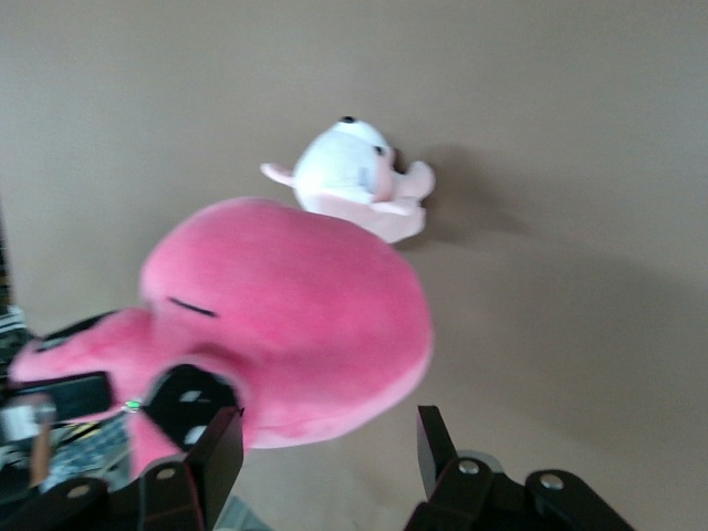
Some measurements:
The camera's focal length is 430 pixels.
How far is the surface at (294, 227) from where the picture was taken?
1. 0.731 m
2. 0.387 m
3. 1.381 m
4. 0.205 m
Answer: 4
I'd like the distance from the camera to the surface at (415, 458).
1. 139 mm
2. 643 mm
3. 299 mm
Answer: 2
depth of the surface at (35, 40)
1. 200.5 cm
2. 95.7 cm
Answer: 2
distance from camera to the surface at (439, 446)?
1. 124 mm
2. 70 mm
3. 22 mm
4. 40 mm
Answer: 1
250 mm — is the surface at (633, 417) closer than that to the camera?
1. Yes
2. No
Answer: 2
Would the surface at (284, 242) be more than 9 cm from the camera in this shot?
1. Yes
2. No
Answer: 1
